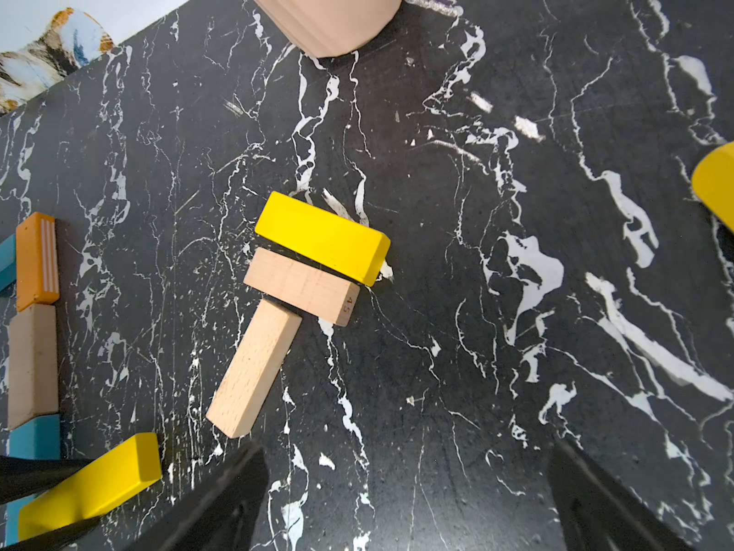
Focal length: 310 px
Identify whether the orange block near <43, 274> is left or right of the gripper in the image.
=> left
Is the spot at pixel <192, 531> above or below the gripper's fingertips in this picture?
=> below
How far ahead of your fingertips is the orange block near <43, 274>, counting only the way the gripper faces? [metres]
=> about 0.179 m
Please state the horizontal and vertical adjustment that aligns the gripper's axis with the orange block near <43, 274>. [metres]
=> 0.324 m left, then 0.029 m down
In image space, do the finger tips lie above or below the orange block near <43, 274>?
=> below
